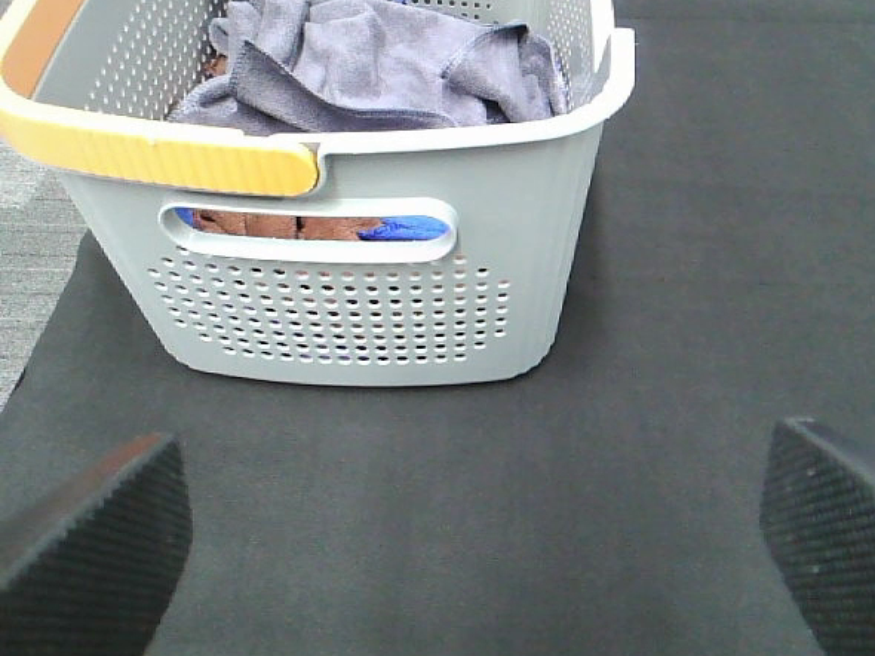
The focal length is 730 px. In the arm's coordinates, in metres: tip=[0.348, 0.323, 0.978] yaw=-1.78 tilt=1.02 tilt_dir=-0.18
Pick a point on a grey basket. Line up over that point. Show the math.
Grey basket: at (372, 304)
Where the gripper would land: below the image
Error right in the image ≈ -0.048 m
Error up in the image ≈ 0.155 m
Image right, in the arm's axes = (cos(yaw), sin(yaw)) = (cos(-1.78), sin(-1.78)) = (-0.208, -0.978)
Image up, in the arm's axes = (-sin(yaw), cos(yaw)) = (0.978, -0.208)
Move = error right × image right + error up × image up = -0.048 × (-0.208, -0.978) + 0.155 × (0.978, -0.208) = (0.162, 0.015) m
Goal = tip + move = (0.348, 0.323) + (0.162, 0.015) = (0.510, 0.338) m
Distance to move = √(0.162² + 0.015²) = 0.163 m
Lined up before moving (within 0.02 m)? 0.163 ≥ 0.02, so no
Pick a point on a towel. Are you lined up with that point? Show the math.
Towel: at (372, 67)
Where the gripper would land: below the image
Error right in the image ≈ -0.069 m
Error up in the image ≈ 0.369 m
Image right, in the arm's axes = (cos(yaw), sin(yaw)) = (cos(-1.78), sin(-1.78)) = (-0.208, -0.978)
Image up, in the arm's axes = (-sin(yaw), cos(yaw)) = (0.978, -0.208)
Move = error right × image right + error up × image up = -0.069 × (-0.208, -0.978) + 0.369 × (0.978, -0.208) = (0.375, -0.009) m
Goal = tip + move = (0.348, 0.323) + (0.375, -0.009) = (0.723, 0.314) m
Distance to move = √(0.375² + (-0.009)²) = 0.375 m
Lined up (within 0.02 m)? 0.375 ≥ 0.02, so no
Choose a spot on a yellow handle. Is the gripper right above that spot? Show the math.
Yellow handle: at (165, 147)
Where the gripper would land: below the image
Error right in the image ≈ -0.111 m
Error up in the image ≈ 0.152 m
Image right, in the arm's axes = (cos(yaw), sin(yaw)) = (cos(-1.78), sin(-1.78)) = (-0.208, -0.978)
Image up, in the arm's axes = (-sin(yaw), cos(yaw)) = (0.978, -0.208)
Move = error right × image right + error up × image up = -0.111 × (-0.208, -0.978) + 0.152 × (0.978, -0.208) = (0.172, 0.077) m
Goal = tip + move = (0.348, 0.323) + (0.172, 0.077) = (0.520, 0.400) m
Distance to move = √(0.172² + 0.077²) = 0.188 m
Lined up (within 0.02 m)? 0.188 ≥ 0.02, so no
